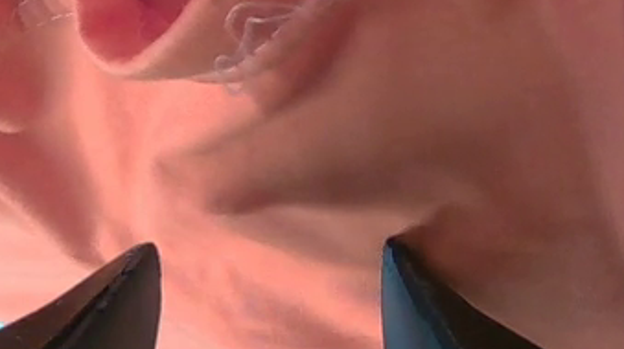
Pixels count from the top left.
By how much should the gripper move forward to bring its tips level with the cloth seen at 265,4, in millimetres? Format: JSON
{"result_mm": 8}
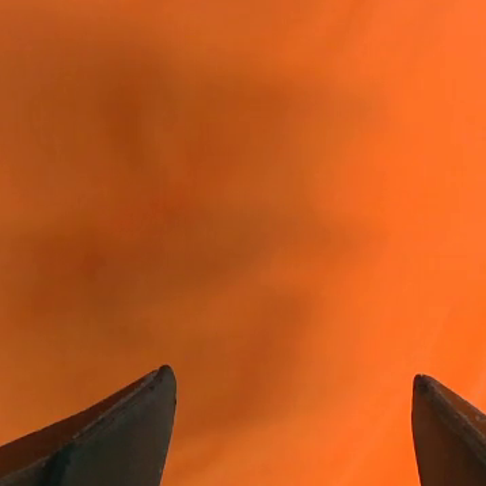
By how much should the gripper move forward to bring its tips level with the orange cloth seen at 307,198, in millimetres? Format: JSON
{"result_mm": 112}
